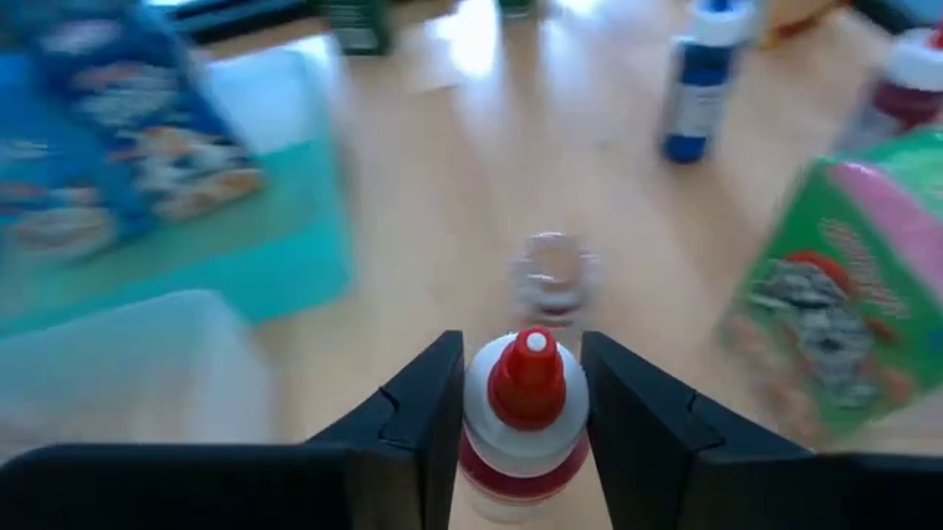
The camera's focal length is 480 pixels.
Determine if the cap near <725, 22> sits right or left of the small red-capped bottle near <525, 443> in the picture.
right

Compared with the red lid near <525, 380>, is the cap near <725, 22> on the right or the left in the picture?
right

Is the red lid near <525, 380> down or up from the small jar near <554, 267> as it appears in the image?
down

